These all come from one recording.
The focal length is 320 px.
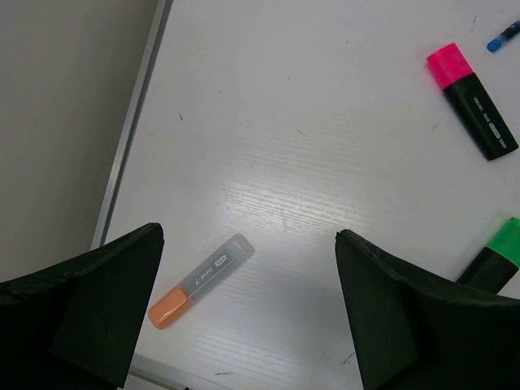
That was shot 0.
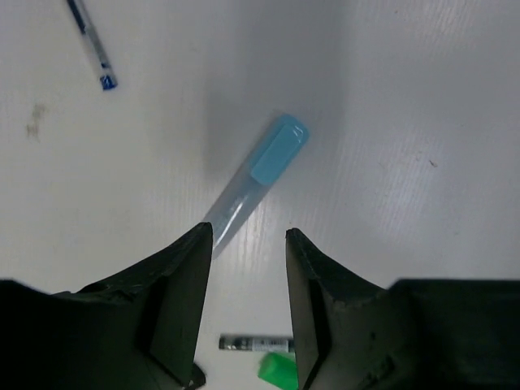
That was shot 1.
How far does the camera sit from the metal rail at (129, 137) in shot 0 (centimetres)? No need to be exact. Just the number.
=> 35
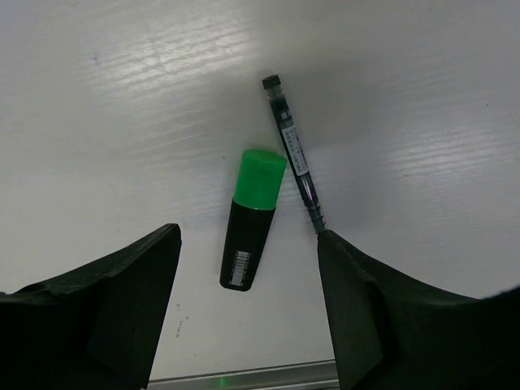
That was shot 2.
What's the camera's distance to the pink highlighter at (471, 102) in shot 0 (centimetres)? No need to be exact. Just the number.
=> 26
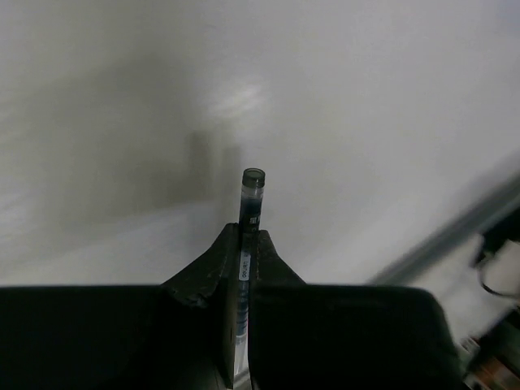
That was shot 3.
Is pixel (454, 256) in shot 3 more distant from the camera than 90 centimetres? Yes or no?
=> No
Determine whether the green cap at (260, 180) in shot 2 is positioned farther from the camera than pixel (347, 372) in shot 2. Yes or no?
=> Yes
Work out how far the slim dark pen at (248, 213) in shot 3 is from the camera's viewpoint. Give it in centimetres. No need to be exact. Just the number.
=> 14
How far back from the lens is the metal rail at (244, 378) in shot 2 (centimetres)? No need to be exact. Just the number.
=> 29
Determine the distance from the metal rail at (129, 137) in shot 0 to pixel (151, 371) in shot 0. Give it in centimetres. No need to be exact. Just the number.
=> 24
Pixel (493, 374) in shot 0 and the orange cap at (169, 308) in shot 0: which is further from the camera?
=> orange cap at (169, 308) in shot 0
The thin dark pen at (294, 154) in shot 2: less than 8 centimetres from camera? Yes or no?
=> No
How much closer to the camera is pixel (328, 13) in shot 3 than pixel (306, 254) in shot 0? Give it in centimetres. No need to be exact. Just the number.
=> 15
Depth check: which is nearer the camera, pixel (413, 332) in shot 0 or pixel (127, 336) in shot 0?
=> pixel (413, 332) in shot 0
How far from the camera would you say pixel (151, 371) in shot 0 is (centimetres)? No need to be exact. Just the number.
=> 31
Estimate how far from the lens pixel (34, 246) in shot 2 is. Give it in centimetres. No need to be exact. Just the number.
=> 23
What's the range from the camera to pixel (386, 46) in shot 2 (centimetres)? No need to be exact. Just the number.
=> 16
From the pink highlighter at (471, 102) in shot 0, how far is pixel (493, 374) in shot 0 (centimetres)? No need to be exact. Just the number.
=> 27
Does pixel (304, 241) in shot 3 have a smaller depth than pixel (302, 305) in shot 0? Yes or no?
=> Yes
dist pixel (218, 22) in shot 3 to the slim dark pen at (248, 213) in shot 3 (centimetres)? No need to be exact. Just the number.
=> 8
